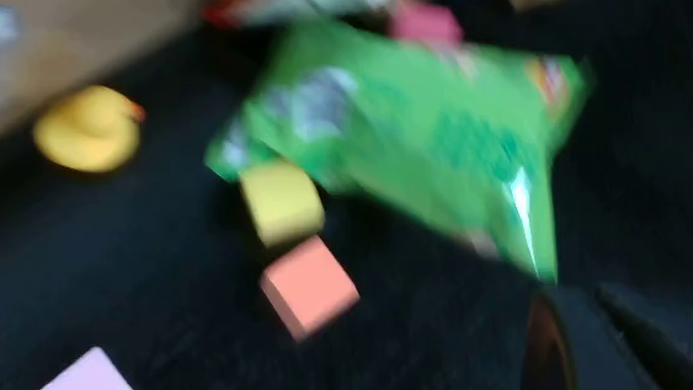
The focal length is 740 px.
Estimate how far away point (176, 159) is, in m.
0.45
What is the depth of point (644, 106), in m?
0.50
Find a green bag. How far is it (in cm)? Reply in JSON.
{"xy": [433, 135], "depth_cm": 36.7}
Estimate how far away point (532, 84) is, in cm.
38.7
